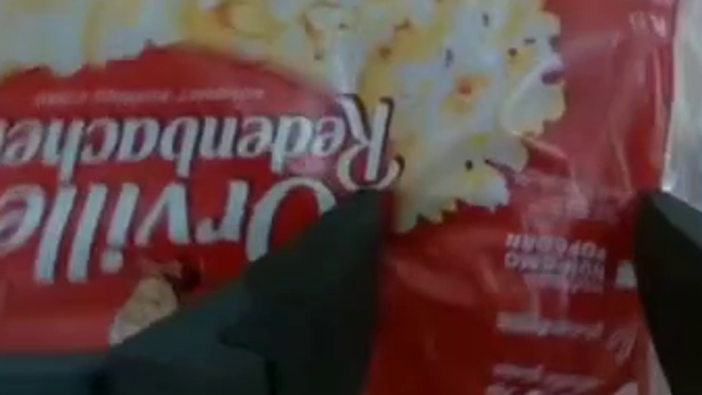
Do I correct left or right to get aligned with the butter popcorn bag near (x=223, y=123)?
Left.

